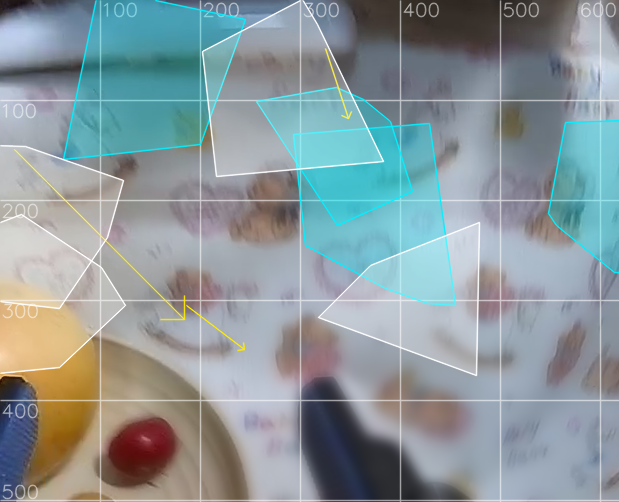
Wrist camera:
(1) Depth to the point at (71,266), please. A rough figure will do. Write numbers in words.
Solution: twenty-two centimetres
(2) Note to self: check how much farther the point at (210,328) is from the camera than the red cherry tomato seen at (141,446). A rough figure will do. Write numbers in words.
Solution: six centimetres
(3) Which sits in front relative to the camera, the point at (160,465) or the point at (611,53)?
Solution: the point at (160,465)
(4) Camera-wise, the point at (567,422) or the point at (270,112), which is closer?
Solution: the point at (270,112)
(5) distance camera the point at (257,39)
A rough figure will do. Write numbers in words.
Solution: seventeen centimetres
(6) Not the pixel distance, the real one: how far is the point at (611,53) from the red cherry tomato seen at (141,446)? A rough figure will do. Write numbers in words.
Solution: twenty-eight centimetres
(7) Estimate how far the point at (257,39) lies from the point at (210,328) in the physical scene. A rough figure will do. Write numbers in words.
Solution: thirteen centimetres
